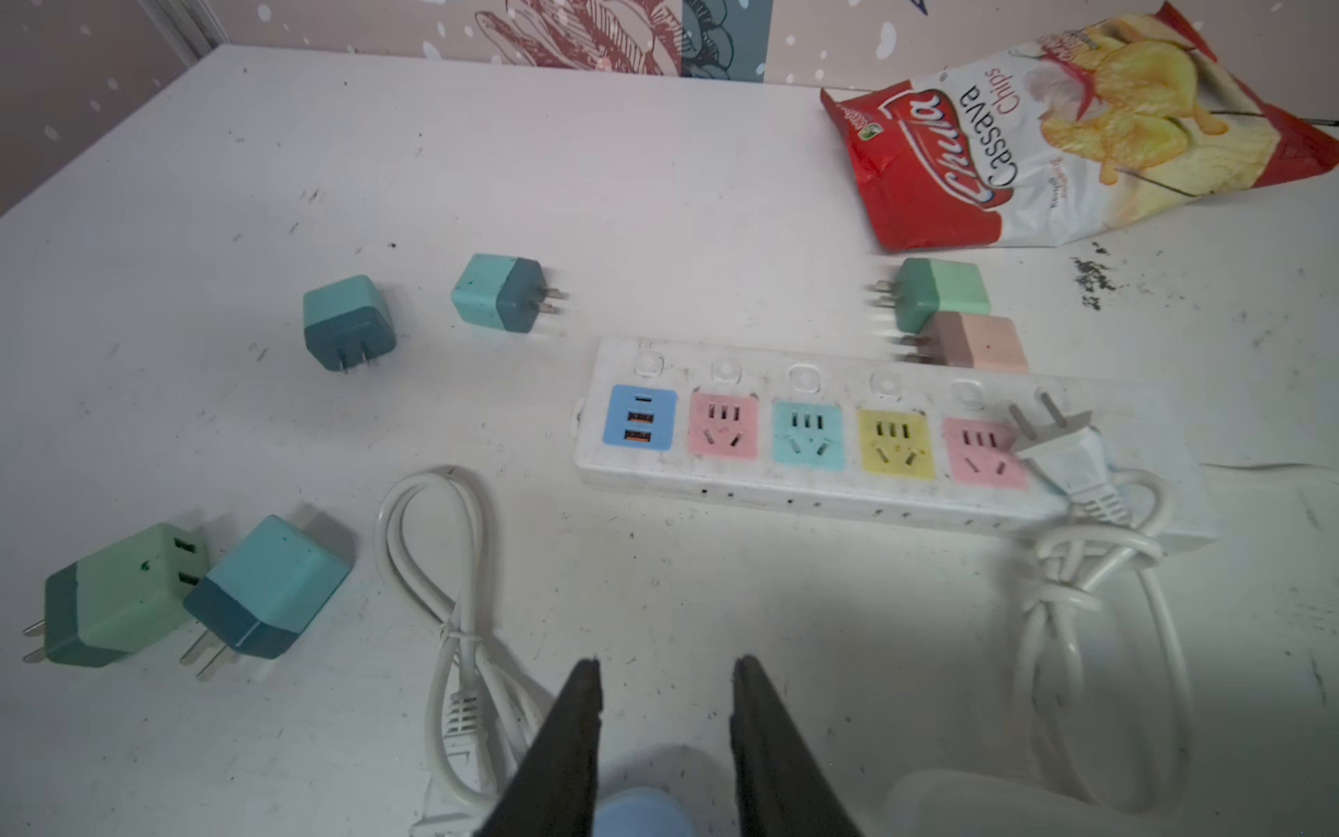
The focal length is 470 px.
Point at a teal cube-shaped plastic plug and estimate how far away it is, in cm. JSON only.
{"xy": [346, 318], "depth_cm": 27.8}
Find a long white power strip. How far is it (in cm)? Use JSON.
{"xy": [839, 437], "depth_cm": 23.2}
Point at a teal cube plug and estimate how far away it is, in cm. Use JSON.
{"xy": [499, 291], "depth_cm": 28.6}
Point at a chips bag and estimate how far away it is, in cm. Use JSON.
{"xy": [1043, 144], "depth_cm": 32.7}
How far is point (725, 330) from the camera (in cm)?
30.6
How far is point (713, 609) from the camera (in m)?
0.222
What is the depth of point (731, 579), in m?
0.229
